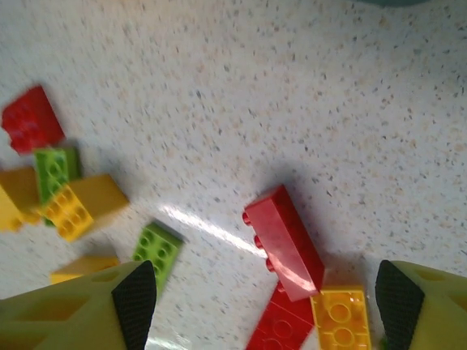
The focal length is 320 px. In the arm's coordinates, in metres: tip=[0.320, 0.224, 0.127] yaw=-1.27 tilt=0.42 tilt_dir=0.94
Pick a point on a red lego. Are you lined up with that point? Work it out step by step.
Red lego: at (285, 241)
Spot straight below the gripper: (311, 190)
Offset right in the picture ≈ -0.011 m
Offset up in the picture ≈ -0.023 m
Picture right, in the arm's axes = (cos(yaw), sin(yaw)) = (cos(-1.27), sin(-1.27)) = (0.296, -0.955)
Picture up, in the arm's axes = (-sin(yaw), cos(yaw)) = (0.955, 0.296)
Move = offset right * picture right + offset up * picture up = -0.011 * (0.296, -0.955) + (-0.023) * (0.955, 0.296) = (-0.025, 0.004) m
New position = tip + move = (0.320, 0.224) + (-0.025, 0.004) = (0.295, 0.228) m
Length of the move = sqrt((-0.025)^2 + 0.004^2) = 0.025 m
Lined up (within 0.02 m)? 0.025 >= 0.02, so no
